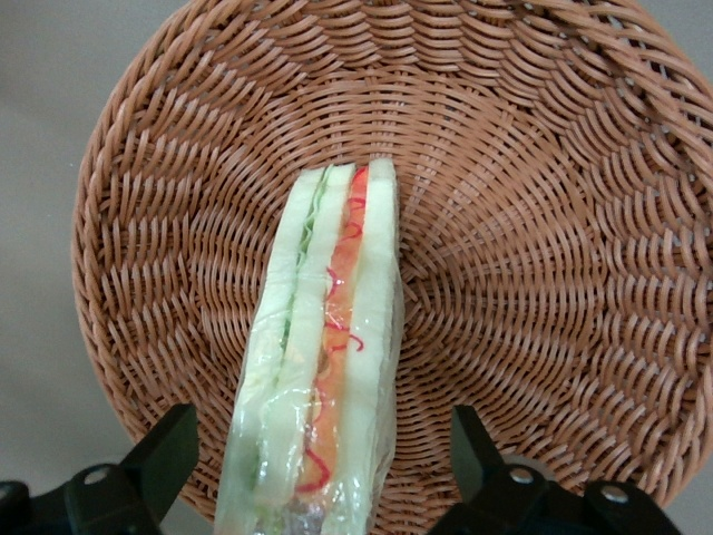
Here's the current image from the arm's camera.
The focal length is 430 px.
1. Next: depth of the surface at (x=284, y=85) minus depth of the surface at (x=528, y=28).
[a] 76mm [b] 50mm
b
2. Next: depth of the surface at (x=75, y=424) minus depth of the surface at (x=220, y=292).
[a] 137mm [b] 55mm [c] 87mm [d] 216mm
b
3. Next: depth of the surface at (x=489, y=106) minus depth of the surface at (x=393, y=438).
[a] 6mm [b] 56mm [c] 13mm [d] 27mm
d
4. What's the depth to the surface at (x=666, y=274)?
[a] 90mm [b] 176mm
b
